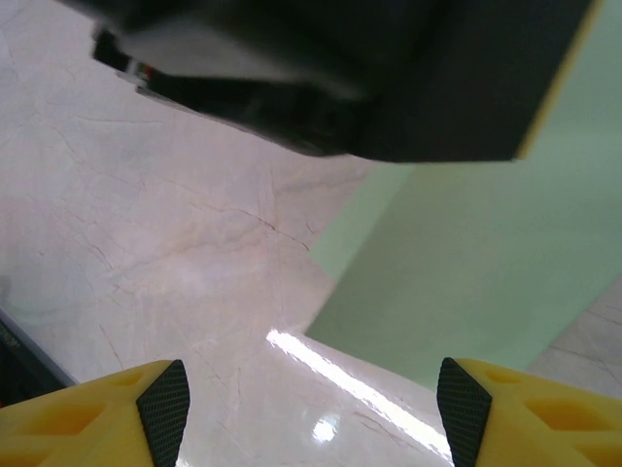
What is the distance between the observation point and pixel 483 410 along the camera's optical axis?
70 mm

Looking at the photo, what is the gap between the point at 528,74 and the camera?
68 mm

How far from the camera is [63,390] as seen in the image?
0.074 metres

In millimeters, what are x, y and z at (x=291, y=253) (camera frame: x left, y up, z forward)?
(8, -9, 193)

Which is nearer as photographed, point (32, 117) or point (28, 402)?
point (28, 402)

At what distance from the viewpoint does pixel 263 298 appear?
7.77 inches

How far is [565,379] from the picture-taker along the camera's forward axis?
139 mm

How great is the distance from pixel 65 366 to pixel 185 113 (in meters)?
0.189

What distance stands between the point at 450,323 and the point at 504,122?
105mm

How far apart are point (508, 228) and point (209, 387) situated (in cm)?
16.8

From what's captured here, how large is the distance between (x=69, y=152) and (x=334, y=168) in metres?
0.212

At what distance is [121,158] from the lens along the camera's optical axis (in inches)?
9.99

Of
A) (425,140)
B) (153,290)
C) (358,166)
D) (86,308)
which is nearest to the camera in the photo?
(425,140)

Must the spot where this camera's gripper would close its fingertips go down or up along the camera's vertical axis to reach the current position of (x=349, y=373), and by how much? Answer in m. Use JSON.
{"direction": "down", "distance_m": 0.028}

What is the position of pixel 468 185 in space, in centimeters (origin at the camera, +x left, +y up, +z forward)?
(-6.7, 2.0, 15.7)

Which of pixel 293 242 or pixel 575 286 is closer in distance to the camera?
pixel 575 286

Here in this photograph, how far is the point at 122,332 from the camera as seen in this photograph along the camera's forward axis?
0.238 metres

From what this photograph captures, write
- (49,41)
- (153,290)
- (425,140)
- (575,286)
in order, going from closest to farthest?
(425,140)
(575,286)
(153,290)
(49,41)

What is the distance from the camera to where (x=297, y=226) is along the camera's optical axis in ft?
0.632

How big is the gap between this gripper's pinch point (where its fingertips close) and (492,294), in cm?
9.4

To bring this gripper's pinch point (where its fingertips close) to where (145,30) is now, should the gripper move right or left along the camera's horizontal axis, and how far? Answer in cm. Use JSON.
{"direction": "left", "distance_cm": 2.1}

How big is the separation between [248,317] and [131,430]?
13.4 centimetres

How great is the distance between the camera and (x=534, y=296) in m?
0.146

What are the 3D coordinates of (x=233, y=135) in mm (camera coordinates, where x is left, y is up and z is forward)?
(41, 56, 215)

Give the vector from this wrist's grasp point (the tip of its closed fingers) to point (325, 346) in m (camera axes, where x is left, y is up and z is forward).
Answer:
(-0.007, -0.018, 0.088)

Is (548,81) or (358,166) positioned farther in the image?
(358,166)

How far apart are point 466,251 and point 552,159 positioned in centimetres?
4.8
